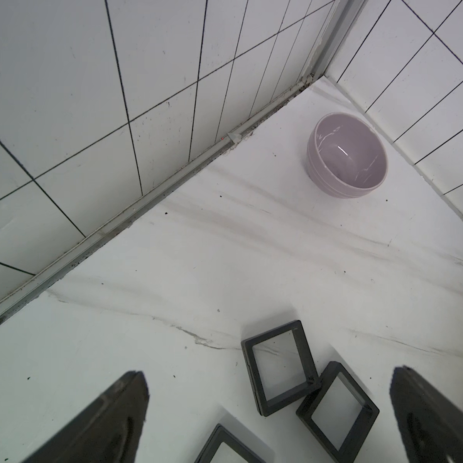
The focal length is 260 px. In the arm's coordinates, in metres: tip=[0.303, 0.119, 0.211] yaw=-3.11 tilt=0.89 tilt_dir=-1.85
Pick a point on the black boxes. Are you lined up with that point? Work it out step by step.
Black boxes: at (337, 411)
Where the gripper would land if it went straight down: (194, 352)
Offset right in the image ≈ 0.163 m
Offset up in the image ≈ -0.061 m
Image right, in the arm's axes = (cos(yaw), sin(yaw)) = (cos(-3.11), sin(-3.11)) = (-1.000, -0.032)
Image up, in the arm's axes = (-sin(yaw), cos(yaw)) = (0.032, -1.000)
Move = offset right * image right + offset up * image up = 0.163 * (-1.000, -0.032) + (-0.061) * (0.032, -1.000) = (-0.165, 0.056) m
Target = tip + move = (0.303, 0.119) + (-0.165, 0.056) = (0.138, 0.175) m
Length of the move = sqrt((-0.165)^2 + 0.056^2) = 0.174 m
Lined up (within 0.02 m)? 0.174 >= 0.02, so no
